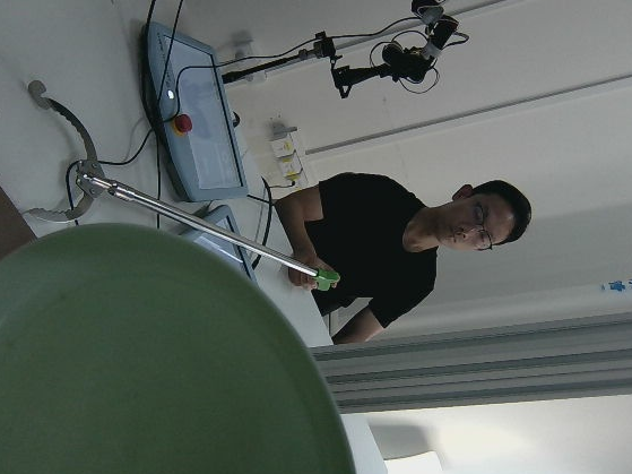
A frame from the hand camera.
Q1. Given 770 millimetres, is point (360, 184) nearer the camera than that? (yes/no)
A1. no

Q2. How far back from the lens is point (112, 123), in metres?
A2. 0.749 metres

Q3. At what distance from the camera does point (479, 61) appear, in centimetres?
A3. 217.6 centimetres

